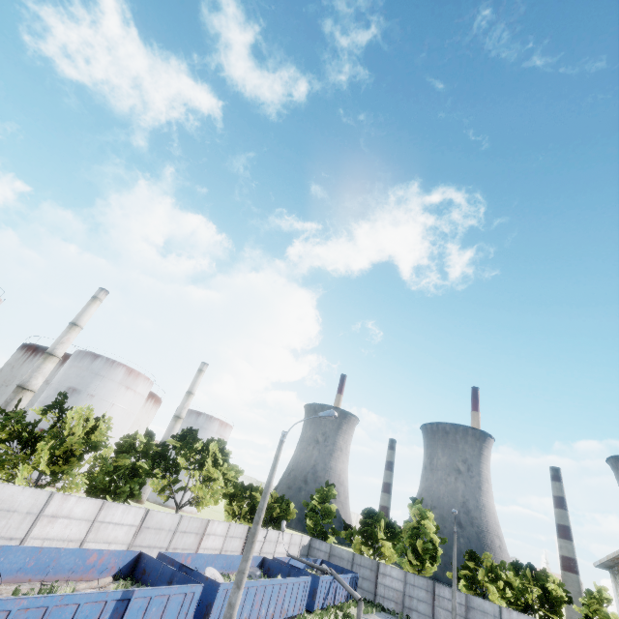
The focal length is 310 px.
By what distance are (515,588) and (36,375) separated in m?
60.5

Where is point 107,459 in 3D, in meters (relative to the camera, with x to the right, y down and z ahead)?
(-12.04, 8.98, 18.48)

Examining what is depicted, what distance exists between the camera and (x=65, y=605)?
9.17m

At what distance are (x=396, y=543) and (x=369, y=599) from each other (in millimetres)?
9143

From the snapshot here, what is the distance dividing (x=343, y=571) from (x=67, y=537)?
29.1m

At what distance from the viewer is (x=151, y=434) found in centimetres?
2442

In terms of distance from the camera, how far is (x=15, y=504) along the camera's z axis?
13.6 metres

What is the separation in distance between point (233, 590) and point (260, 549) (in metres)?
21.1

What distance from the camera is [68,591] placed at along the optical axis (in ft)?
37.4

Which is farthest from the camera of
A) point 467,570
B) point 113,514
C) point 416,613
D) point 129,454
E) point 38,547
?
point 467,570

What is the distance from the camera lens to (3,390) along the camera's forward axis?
2940 inches

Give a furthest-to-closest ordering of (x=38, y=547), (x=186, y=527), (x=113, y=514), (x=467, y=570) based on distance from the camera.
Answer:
(x=467, y=570) > (x=186, y=527) > (x=113, y=514) > (x=38, y=547)

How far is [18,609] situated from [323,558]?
1460 inches

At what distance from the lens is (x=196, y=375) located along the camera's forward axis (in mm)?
62125

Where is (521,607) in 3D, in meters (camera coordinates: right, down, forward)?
(21.59, 30.34, 31.47)

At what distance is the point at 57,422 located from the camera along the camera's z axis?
19.0 metres

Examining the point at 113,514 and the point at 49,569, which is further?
the point at 113,514

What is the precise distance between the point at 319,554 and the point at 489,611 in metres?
17.7

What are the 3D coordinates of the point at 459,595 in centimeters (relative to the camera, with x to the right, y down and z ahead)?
(1489, 2829, 3064)

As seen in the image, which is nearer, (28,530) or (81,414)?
(28,530)

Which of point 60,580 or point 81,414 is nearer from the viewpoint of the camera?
point 60,580

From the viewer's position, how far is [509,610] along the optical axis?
2900 cm

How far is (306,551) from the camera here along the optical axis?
37250mm
